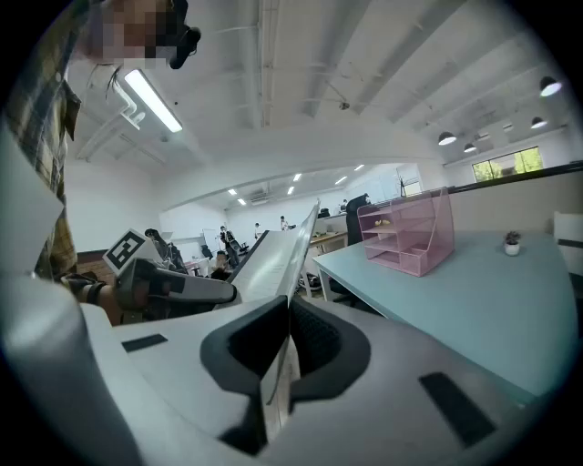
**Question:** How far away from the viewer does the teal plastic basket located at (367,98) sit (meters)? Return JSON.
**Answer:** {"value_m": null}

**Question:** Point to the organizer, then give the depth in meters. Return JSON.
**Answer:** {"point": [410, 233], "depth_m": 0.46}

